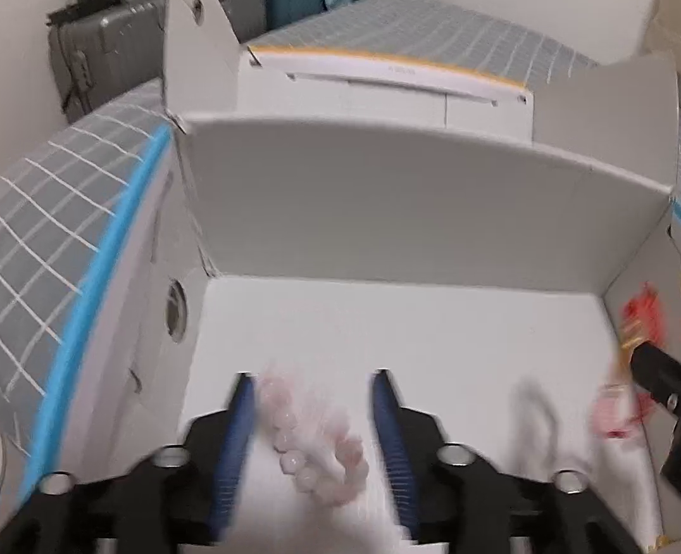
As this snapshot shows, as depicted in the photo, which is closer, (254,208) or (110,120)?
(254,208)

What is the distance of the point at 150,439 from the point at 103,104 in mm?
659

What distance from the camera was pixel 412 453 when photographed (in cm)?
8.0

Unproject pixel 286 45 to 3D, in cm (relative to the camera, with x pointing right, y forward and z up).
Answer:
(-9.8, 66.0, 45.5)

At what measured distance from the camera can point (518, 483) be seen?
0.227ft

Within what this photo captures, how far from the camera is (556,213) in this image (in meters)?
0.220

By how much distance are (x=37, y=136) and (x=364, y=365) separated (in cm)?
85.1

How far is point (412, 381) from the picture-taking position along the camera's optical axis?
22.3cm

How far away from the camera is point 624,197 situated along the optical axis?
0.207 meters

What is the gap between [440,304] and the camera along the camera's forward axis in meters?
0.262

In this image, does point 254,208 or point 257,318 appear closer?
point 254,208

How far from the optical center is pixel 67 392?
8.5 cm

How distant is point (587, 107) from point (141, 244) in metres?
0.393

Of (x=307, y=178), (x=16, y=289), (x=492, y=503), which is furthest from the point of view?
(x=16, y=289)

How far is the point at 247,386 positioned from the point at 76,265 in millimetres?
226

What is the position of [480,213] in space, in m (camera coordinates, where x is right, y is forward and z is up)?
(0.084, 0.221, 0.039)

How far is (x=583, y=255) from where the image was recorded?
249 mm
